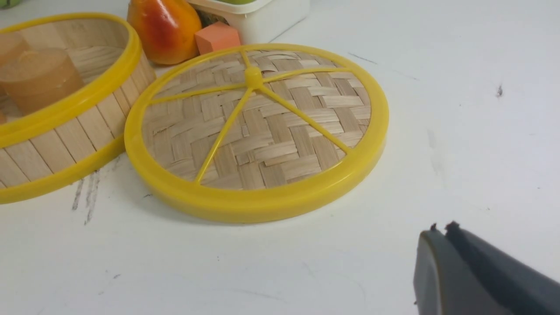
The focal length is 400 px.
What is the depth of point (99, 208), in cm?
32.2
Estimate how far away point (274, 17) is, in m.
0.454
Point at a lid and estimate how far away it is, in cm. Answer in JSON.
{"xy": [255, 132], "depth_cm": 29.8}
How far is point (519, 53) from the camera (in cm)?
38.0
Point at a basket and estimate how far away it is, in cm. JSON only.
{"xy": [61, 141], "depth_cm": 32.1}
